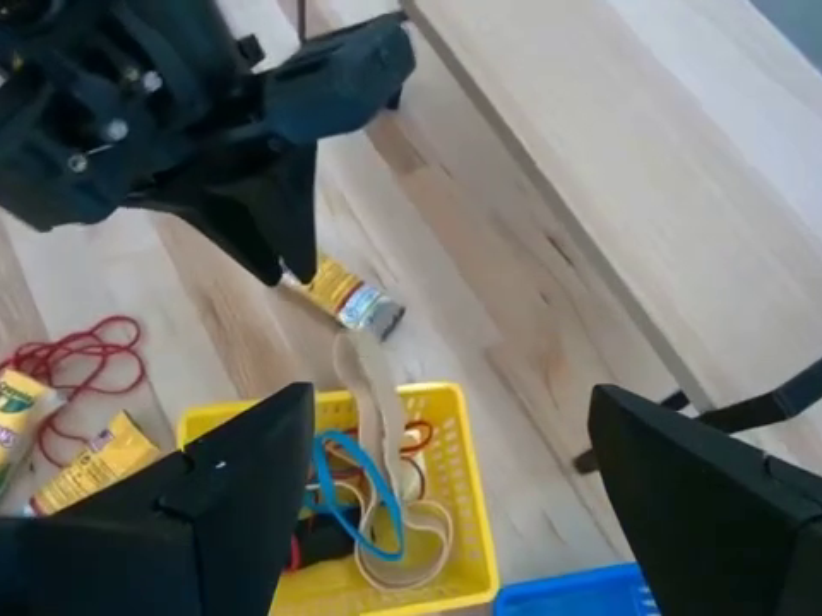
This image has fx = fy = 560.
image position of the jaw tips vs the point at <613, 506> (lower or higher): Higher.
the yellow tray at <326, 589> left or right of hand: Left.
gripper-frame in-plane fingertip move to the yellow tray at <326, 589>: 0.05 meters left; 0.20 meters down.
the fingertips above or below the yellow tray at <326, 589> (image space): Above.
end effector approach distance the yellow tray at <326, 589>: 0.14 meters.
